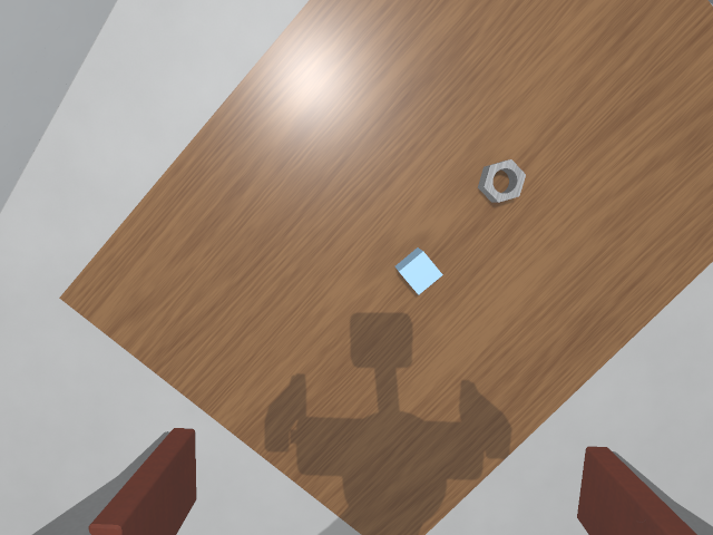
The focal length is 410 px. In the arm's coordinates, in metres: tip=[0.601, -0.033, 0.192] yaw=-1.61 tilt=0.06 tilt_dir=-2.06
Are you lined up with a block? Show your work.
Block: pixel (418, 270)
Where the gripper would land: (359, 304)
Error right in the picture ~ 0.037 m
Error up in the picture ~ 0.030 m
Picture right, in the arm's axes = (cos(yaw), sin(yaw)) = (cos(-1.61), sin(-1.61)) = (-0.039, -0.999)
Picture up, in the arm's axes = (-sin(yaw), cos(yaw)) = (0.999, -0.039)
Move = error right * picture right + error up * picture up = 0.037 * (-0.039, -0.999) + 0.030 * (0.999, -0.039) = (0.029, -0.038) m
New position = tip + move = (0.601, -0.033) + (0.029, -0.038) = (0.630, -0.071) m
Distance to move = sqrt(0.029**2 + (-0.038)**2) = 0.048 m
Lined up (within 0.02 m)? 0.048 >= 0.02, so no
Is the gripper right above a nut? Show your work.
Nut: pixel (513, 185)
Where the gripper would land: (359, 304)
Error right in the picture ~ 0.102 m
Error up in the picture ~ 0.090 m
Picture right, in the arm's axes = (cos(yaw), sin(yaw)) = (cos(-1.61), sin(-1.61)) = (-0.039, -0.999)
Picture up, in the arm's axes = (-sin(yaw), cos(yaw)) = (0.999, -0.039)
Move = error right * picture right + error up * picture up = 0.102 * (-0.039, -0.999) + 0.090 * (0.999, -0.039) = (0.086, -0.105) m
New position = tip + move = (0.601, -0.033) + (0.086, -0.105) = (0.687, -0.138) m
Distance to move = sqrt(0.086**2 + (-0.105)**2) = 0.136 m
Lined up (within 0.02 m)? 0.136 >= 0.02, so no
